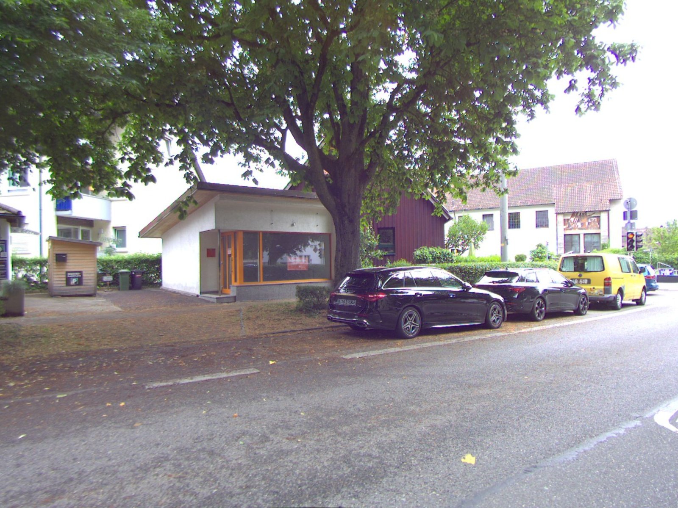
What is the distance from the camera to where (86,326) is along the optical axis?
8.77m

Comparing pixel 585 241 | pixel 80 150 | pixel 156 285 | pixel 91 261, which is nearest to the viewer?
pixel 80 150

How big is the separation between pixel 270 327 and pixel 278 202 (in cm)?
750

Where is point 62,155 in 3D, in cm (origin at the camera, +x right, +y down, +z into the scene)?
(-681, -234, 991)

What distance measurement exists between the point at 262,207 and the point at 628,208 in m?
17.2

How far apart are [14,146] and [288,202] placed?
9189 millimetres

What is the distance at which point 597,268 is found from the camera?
49.6 ft

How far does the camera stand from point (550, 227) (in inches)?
2175

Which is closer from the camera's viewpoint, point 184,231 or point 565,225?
point 184,231

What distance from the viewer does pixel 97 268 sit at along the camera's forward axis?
61.7 ft

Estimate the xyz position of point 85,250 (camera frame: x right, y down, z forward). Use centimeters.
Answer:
(-1003, -13, 1593)

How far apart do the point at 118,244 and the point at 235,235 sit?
32.8 feet

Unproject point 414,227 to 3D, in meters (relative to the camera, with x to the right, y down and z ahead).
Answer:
(3.87, -1.33, 21.97)

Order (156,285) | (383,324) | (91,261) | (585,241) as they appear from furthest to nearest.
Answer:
1. (585,241)
2. (156,285)
3. (91,261)
4. (383,324)

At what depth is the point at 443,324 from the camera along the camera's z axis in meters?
10.3

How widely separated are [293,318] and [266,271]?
11606 millimetres

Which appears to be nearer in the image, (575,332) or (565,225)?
(575,332)

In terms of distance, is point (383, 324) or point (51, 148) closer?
point (383, 324)

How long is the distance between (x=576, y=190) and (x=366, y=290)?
181 ft

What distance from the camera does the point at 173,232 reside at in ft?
59.0

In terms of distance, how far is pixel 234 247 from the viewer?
15.7 metres

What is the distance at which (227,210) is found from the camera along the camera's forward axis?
14.8m

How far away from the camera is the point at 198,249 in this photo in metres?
15.7
